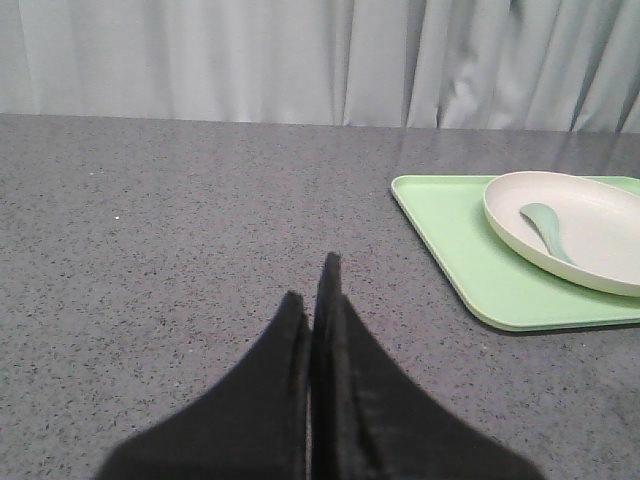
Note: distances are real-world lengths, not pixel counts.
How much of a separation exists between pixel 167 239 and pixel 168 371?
16.2 cm

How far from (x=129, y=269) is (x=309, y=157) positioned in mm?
314

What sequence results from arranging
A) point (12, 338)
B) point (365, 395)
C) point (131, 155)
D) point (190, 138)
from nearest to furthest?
point (365, 395) < point (12, 338) < point (131, 155) < point (190, 138)

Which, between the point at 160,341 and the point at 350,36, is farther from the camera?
the point at 350,36

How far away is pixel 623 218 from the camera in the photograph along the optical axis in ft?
1.906

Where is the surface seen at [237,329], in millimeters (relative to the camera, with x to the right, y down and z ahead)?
(-64, 85, 374)

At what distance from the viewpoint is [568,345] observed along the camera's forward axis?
39.6 cm

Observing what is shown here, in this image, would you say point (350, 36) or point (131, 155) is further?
point (350, 36)

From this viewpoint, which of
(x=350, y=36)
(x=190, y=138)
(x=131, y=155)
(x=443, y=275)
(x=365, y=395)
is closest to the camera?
(x=365, y=395)

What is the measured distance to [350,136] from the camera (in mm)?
751

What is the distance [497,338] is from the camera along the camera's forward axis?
0.394 metres

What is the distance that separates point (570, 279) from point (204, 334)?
327mm

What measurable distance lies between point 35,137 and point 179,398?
471mm

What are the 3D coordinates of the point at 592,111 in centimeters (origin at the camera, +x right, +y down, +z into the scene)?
(47.3, -18.5, 86.2)

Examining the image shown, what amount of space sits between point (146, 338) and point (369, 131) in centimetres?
52.0

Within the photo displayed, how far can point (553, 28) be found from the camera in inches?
30.57

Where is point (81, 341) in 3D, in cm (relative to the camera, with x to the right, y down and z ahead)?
(-16.9, 8.7, 35.0)

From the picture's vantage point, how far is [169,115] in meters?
0.734

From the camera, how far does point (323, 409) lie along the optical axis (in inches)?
3.61

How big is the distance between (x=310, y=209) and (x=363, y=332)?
44.7cm

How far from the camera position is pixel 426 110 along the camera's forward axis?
0.807m

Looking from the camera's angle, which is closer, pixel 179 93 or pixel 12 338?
pixel 12 338

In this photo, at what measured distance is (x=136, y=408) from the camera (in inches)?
12.13
